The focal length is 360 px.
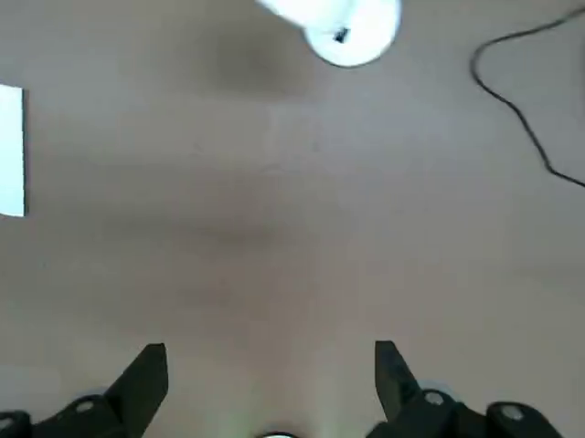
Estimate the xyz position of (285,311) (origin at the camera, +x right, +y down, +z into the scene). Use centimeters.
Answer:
(-1.4, 16.0, 62.2)

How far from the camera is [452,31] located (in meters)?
0.513

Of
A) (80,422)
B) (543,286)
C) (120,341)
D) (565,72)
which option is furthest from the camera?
(120,341)

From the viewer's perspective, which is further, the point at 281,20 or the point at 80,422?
the point at 281,20

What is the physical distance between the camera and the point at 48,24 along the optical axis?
1.779 ft

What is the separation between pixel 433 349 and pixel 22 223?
75.5cm

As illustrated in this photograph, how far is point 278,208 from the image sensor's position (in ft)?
1.917

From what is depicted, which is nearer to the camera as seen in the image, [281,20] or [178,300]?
[281,20]

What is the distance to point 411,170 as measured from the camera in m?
0.559

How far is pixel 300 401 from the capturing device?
0.657 meters

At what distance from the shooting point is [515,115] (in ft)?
1.744

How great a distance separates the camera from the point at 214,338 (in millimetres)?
641

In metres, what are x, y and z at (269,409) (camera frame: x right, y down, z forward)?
(-0.046, 0.357, 0.665)

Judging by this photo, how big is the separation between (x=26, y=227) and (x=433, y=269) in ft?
2.318

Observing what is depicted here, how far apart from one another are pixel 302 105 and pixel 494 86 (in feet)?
0.950

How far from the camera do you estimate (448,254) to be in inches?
22.95

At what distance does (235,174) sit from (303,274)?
7.95 inches

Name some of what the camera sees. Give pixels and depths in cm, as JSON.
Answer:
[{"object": "paper", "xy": [12, 151], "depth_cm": 58.6}]
